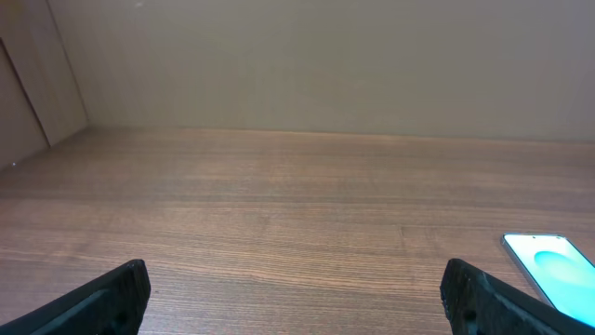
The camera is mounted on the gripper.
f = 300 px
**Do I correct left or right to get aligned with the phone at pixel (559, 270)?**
right

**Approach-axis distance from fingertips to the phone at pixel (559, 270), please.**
6.2 inches

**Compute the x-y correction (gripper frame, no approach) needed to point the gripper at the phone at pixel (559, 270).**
10.5 inches right; 6.1 inches down

